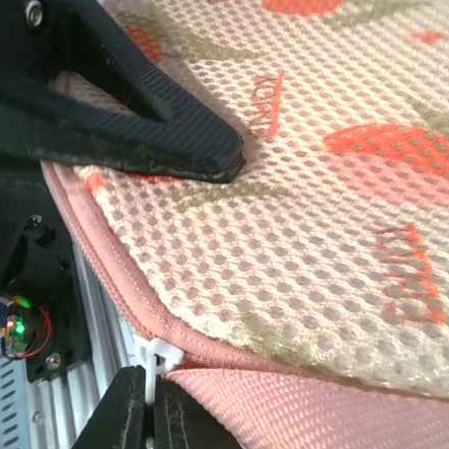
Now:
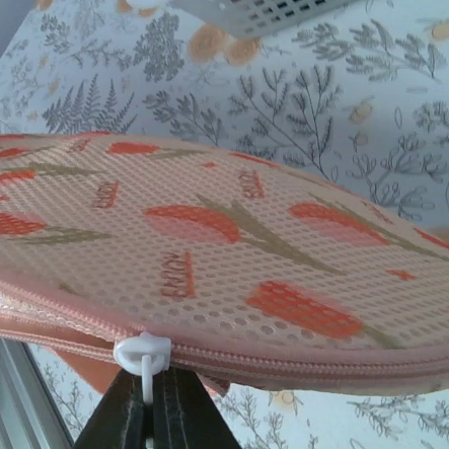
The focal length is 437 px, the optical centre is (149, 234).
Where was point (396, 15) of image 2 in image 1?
out of view
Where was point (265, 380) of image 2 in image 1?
moved
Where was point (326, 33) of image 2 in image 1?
out of view
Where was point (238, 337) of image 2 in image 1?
moved
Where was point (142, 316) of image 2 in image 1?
moved
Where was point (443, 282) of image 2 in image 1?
out of view
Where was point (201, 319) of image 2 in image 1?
moved
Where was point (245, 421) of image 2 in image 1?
out of view
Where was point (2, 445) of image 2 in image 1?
out of view
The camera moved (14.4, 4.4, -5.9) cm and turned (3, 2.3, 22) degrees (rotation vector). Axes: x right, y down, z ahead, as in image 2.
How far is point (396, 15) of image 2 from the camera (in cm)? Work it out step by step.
Same point in image 1: out of view, so can't triangulate
Estimated depth ≈ 27.7 cm
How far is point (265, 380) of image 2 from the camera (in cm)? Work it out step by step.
Same point in image 1: it moved, so can't triangulate
Estimated depth ≈ 9.0 cm
